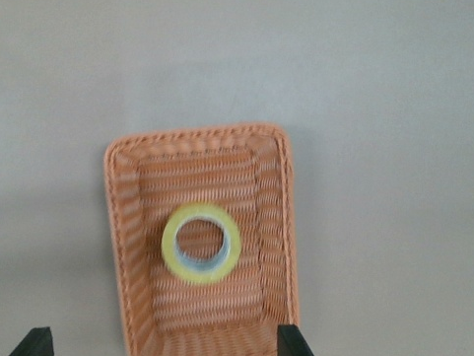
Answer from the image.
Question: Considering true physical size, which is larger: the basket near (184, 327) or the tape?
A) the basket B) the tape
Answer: A

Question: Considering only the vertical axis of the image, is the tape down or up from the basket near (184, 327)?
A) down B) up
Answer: B

